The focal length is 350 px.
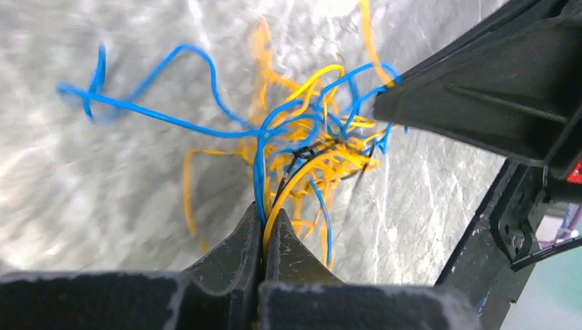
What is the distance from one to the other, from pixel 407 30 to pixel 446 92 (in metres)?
0.089

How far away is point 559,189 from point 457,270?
132 mm

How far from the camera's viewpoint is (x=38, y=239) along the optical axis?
0.128 m

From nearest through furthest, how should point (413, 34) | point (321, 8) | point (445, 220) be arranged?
1. point (321, 8)
2. point (413, 34)
3. point (445, 220)

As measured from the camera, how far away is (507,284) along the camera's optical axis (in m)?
0.336

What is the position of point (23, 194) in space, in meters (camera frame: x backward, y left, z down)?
(-0.124, 0.098, 0.011)

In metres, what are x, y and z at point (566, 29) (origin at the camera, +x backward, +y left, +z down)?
(-0.132, -0.104, -0.051)

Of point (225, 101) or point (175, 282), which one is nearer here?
point (175, 282)

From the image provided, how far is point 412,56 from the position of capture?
23.6cm

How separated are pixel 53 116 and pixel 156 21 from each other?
0.056 metres

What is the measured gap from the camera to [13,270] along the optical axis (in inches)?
4.89

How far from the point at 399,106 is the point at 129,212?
5.27 inches

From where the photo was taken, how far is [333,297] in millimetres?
33

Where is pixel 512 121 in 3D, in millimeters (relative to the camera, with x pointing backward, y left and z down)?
(-160, -102, -20)

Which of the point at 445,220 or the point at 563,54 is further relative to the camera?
the point at 445,220

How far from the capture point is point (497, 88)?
0.504 ft

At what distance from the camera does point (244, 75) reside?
0.556 ft

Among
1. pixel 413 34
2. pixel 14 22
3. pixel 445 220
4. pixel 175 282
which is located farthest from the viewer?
pixel 445 220

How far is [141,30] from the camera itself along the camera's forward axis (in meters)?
0.142

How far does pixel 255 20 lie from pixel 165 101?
0.197 ft

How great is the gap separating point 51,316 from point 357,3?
0.214m

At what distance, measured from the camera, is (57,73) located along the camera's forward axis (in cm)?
12.7

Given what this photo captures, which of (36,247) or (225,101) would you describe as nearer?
(36,247)
